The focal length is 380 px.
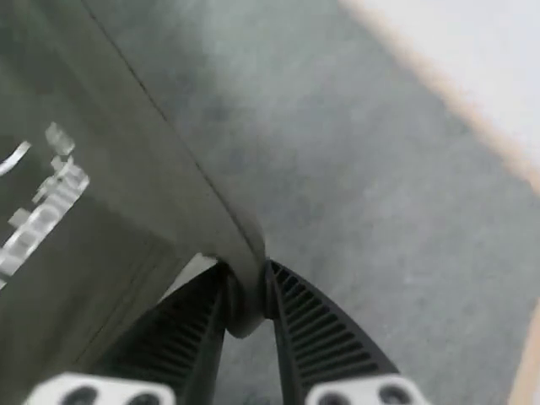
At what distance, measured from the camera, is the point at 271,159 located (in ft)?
0.855

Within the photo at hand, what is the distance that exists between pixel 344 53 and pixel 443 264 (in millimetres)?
192

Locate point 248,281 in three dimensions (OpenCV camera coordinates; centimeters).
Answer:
(-1.0, 2.6, 12.6)

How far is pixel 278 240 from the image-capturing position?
260mm

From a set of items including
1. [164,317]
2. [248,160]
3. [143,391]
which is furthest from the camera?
[248,160]

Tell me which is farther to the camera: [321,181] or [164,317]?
[321,181]

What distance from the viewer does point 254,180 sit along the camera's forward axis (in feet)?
0.835

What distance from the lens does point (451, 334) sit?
326 mm

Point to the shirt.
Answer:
[85, 169]

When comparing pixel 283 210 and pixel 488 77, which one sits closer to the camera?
pixel 283 210

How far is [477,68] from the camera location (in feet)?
1.120

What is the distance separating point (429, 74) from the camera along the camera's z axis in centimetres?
33.0

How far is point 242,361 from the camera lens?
246 millimetres

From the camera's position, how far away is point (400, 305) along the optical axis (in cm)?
30.3

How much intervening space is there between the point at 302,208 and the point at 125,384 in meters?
0.204

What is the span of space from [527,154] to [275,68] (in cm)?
28.0

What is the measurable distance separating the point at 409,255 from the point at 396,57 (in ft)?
0.534

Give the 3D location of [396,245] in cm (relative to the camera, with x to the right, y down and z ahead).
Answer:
(9.4, 3.4, 30.4)
